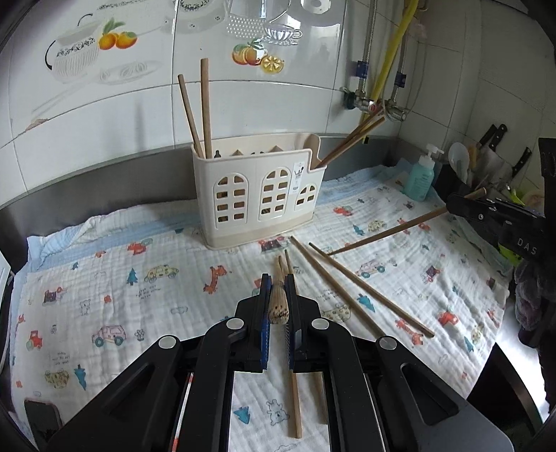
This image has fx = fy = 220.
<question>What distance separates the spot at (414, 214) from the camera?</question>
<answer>0.450m.</answer>
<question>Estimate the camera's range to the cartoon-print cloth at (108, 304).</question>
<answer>0.208m.</answer>
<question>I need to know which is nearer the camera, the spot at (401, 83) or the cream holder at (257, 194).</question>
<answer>The cream holder at (257, 194).</answer>
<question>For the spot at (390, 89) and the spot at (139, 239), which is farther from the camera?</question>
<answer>The spot at (390, 89).</answer>
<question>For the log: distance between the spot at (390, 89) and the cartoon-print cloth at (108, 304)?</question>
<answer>0.732m.</answer>
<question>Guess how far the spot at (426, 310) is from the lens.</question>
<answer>0.254m.</answer>
